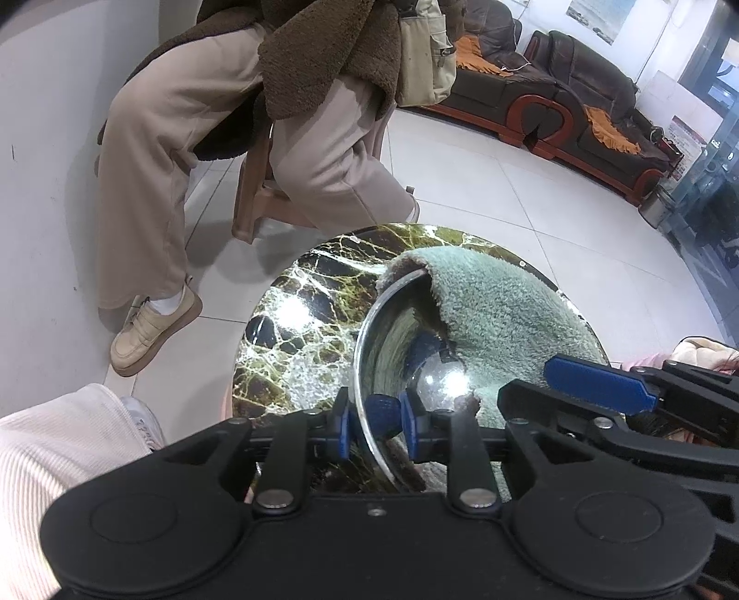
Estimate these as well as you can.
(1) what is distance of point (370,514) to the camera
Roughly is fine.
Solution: approx. 60 mm
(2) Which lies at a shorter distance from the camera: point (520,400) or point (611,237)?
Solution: point (520,400)
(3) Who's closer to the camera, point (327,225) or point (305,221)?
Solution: point (327,225)
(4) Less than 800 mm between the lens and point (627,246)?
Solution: no
